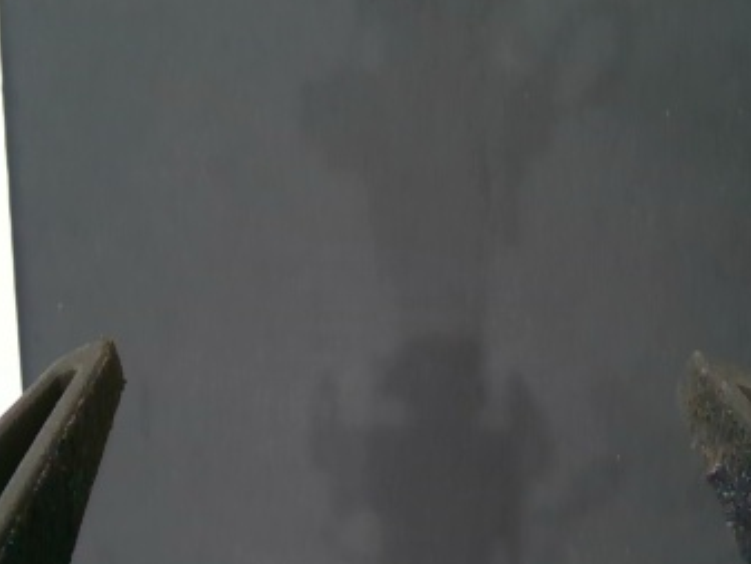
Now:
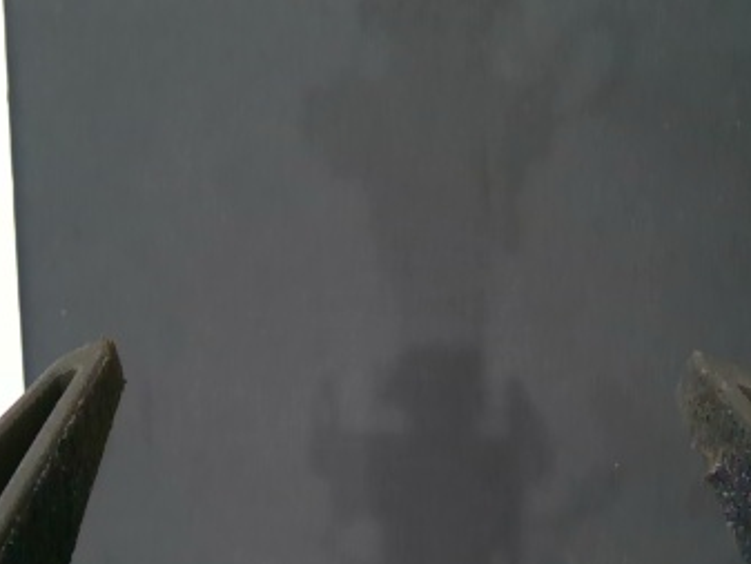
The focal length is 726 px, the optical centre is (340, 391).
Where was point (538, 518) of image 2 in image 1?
[539, 510]
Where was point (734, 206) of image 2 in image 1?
[735, 195]
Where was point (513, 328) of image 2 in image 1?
[513, 320]
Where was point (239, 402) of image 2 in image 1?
[238, 396]
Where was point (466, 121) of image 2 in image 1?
[465, 111]
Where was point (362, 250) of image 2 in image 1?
[360, 243]
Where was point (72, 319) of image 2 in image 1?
[70, 314]
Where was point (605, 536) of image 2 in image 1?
[606, 528]
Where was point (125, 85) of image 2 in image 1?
[120, 78]
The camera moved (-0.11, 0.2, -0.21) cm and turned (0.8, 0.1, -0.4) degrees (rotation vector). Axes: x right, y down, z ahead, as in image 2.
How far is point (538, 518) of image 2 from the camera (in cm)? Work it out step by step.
Match in image 1: (539, 510)
Lens distortion: small
With the camera's turn undone = (539, 510) rotated by (-0.8, -0.1, 0.4) degrees = (537, 522)
Parallax in y = 522 - 518 = 4 px, too small to triangulate
Depth: about 43.1 cm
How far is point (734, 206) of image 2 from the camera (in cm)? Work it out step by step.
Match in image 1: (735, 195)
Lens distortion: small
With the camera's turn undone = (735, 195) rotated by (-0.8, -0.1, 0.4) degrees = (733, 209)
Parallax in y = 209 - 206 = 3 px, too small to triangulate
Depth: about 40.3 cm
